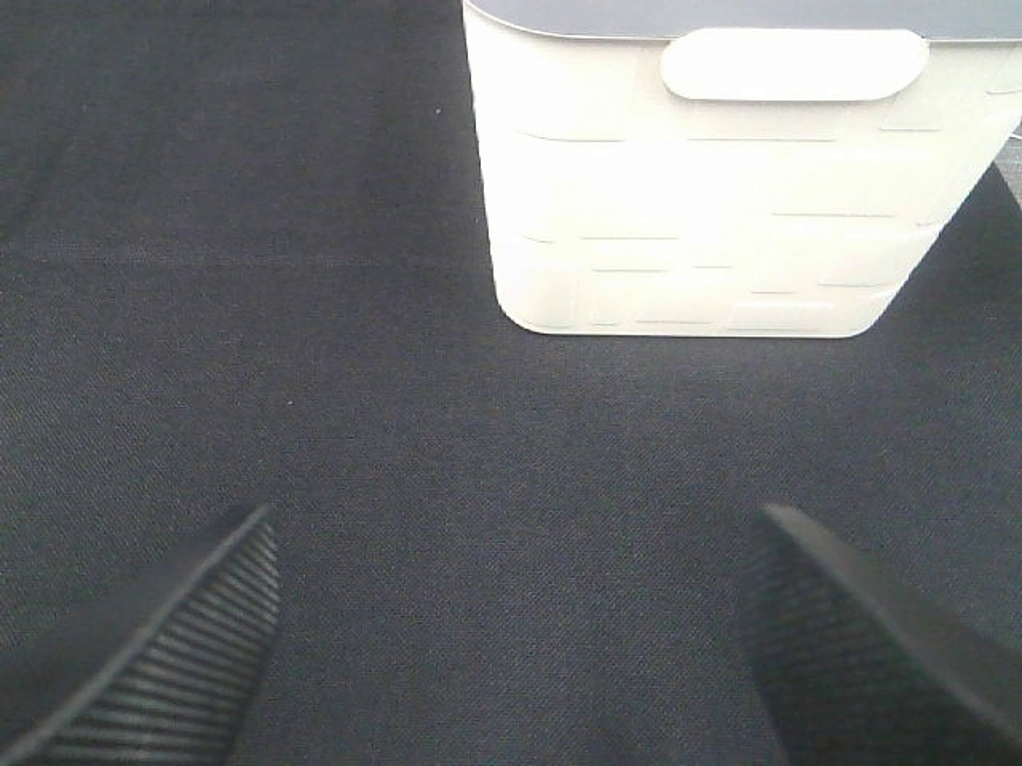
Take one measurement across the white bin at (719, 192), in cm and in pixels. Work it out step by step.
Physical span ~ 20.1 cm
Edge pixels: (481, 169), (986, 169)
Span in the image = 986 - 481 = 505 px
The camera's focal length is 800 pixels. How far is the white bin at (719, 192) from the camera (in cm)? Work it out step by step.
Distance = focal length * physical span / span in the image = 800 * 20.1 / 505 = 31.8 cm
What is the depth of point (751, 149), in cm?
30.9
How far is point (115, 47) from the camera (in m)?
0.571
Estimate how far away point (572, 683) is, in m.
0.311
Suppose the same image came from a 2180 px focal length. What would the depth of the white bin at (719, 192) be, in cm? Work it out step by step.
Distance = focal length * physical span / span in the image = 2180 * 20.1 / 505 = 86.8 cm
